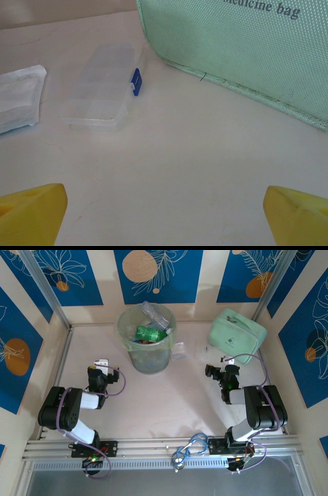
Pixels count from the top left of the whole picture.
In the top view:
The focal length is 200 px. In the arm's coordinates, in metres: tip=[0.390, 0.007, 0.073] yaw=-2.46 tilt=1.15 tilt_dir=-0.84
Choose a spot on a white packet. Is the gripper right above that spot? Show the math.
White packet: pixel (18, 97)
Spot straight below the gripper: (174, 224)
Offset right in the picture: about -0.185 m
Offset up in the picture: about 0.141 m
Picture right, in the arm's axes = (cos(yaw), sin(yaw)) = (cos(-2.46), sin(-2.46)) = (-0.777, -0.630)
Picture up, in the arm's axes = (-sin(yaw), cos(yaw)) = (0.630, -0.777)
Move = offset right * picture right + offset up * picture up = -0.185 * (-0.777, -0.630) + 0.141 * (0.630, -0.777) = (0.233, 0.007) m
Goal = tip + move = (0.390, 0.007) + (0.233, 0.007) = (0.623, 0.014) m
Distance to move = sqrt(0.233^2 + 0.007^2) = 0.233 m
Lined up (within 0.02 m)? 0.233 >= 0.02, so no
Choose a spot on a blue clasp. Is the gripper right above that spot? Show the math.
Blue clasp: pixel (136, 82)
Spot straight below the gripper: (174, 224)
Offset right in the picture: about -0.036 m
Offset up in the picture: about 0.140 m
Picture right, in the arm's axes = (cos(yaw), sin(yaw)) = (cos(-2.46), sin(-2.46)) = (-0.777, -0.630)
Picture up, in the arm's axes = (-sin(yaw), cos(yaw)) = (0.630, -0.777)
Move = offset right * picture right + offset up * picture up = -0.036 * (-0.777, -0.630) + 0.140 * (0.630, -0.777) = (0.116, -0.086) m
Goal = tip + move = (0.390, 0.007) + (0.116, -0.086) = (0.506, -0.079) m
Distance to move = sqrt(0.116^2 + (-0.086)^2) = 0.144 m
Lined up (within 0.02 m)? 0.144 >= 0.02, so no
